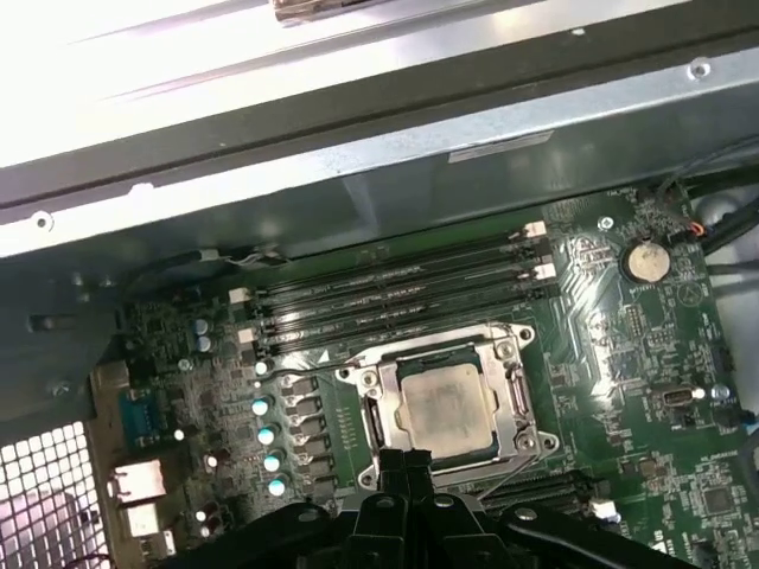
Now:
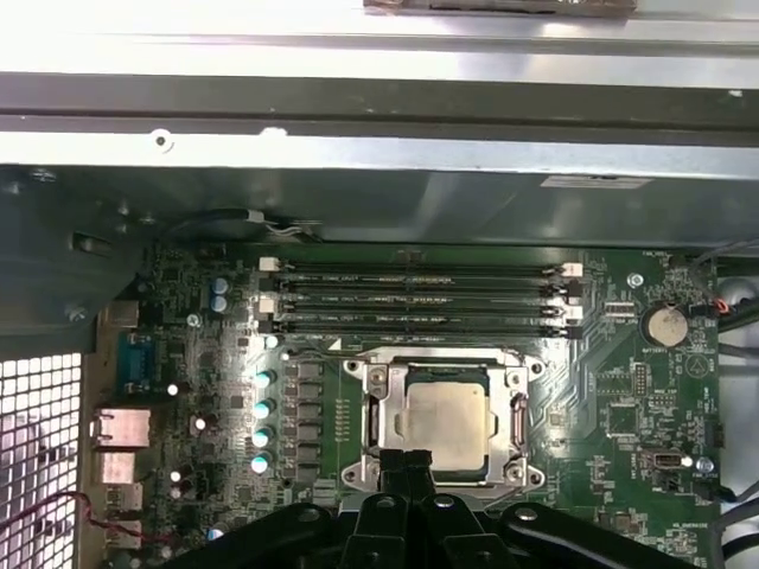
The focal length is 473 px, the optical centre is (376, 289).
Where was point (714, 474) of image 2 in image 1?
[732, 399]
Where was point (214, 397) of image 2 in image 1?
[221, 433]
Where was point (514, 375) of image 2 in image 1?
[503, 346]
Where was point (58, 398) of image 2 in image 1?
[68, 469]
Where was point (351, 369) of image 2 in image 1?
[344, 376]
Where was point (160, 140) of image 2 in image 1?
[41, 222]
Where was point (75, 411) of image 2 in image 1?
[89, 477]
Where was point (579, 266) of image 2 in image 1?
[541, 223]
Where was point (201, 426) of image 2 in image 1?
[213, 463]
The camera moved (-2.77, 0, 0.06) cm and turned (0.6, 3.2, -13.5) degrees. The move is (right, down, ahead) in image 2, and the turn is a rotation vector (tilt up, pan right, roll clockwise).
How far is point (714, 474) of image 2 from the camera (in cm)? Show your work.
In image 1: (732, 399)
Lens distortion: small
Corrected for the turn = (732, 399) rotated by (-0.6, -3.2, 13.5) degrees = (659, 474)
Disparity in x = 659 − 714 = -55 px
Pixels from centre = 659 − 376 = 283 px
Depth = (focal length × move right − pixels from centre × move ahead) / disparity = (473 × (-2.77) − 283 × 0.06) / (-55) = (-1310.21 − 16.98) / (-55) = -1327.19 / (-55) = 24.1 cm
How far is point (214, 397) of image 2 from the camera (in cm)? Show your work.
In image 1: (221, 433)
Lens distortion: small
Corrected for the turn = (221, 433) rotated by (-0.6, -3.2, 13.5) degrees = (160, 397)
Disparity in x = 160 − 214 = -54 px
Pixels from centre = 160 − 376 = -216 px
Depth = (focal length × move right − pixels from centre × move ahead) / disparity = (473 × (-2.77) − (-216) × 0.06) / (-54) = (-1310.21 − (-12.96)) / (-54) = -1297.25 / (-54) = 24.0 cm
